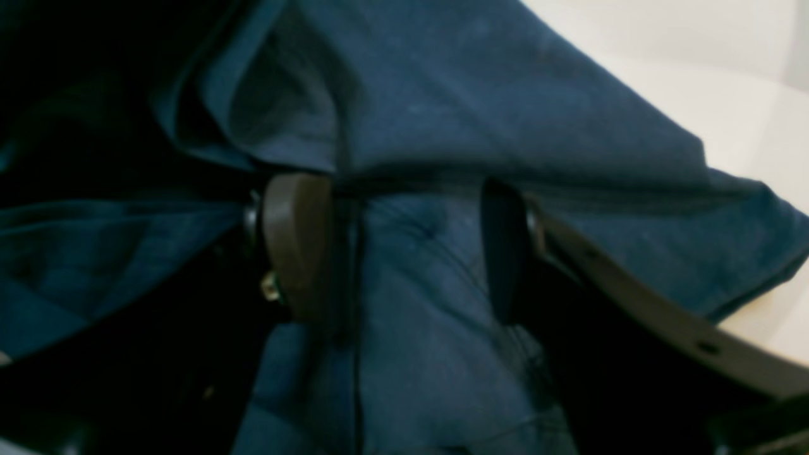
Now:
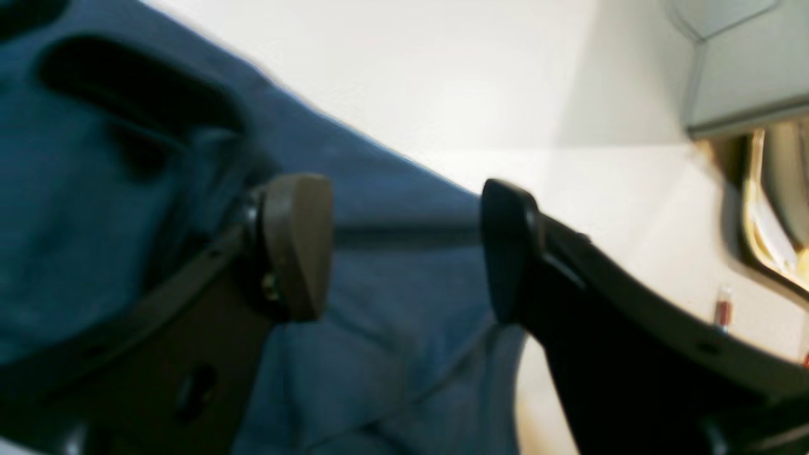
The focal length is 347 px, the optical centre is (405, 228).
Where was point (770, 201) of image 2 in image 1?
out of view
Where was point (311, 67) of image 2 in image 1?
out of view
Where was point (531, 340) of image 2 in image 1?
hidden
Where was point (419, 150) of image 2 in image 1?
[591, 47]
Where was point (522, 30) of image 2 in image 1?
out of view
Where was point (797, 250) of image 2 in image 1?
out of view
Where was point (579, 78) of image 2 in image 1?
out of view
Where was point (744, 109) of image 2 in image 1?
out of view
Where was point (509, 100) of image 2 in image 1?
out of view
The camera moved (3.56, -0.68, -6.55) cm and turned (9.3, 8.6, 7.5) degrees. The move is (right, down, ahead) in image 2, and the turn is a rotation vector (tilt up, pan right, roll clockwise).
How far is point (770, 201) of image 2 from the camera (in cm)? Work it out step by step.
Match in image 1: out of view, so can't triangulate
Depth by eye ~ 34.9 cm
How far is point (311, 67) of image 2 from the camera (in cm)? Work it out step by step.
Match in image 1: out of view, so can't triangulate
Depth by eye ~ 20.3 cm
